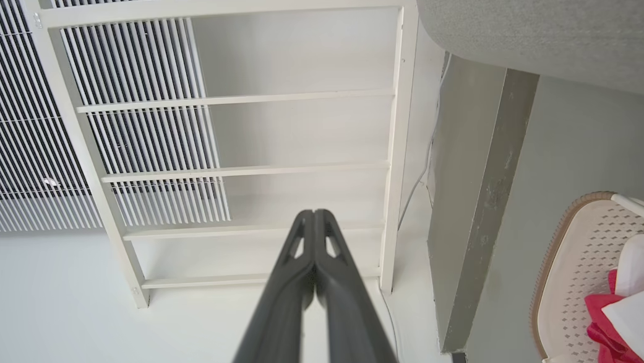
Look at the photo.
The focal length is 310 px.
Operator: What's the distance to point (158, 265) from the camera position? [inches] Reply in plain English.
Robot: 41.0 inches, roughly.
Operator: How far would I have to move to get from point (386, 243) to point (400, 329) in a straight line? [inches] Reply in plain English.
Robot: About 12.0 inches, straight-line.
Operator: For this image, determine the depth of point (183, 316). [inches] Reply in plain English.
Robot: That's 40.0 inches.
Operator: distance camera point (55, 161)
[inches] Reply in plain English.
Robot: Roughly 39.0 inches.
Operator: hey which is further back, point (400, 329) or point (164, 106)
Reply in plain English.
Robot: Point (400, 329) sits farther back.
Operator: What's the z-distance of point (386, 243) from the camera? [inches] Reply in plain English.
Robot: Its depth is about 38.3 inches.
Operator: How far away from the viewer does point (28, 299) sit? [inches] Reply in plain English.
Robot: It's about 40.0 inches away.
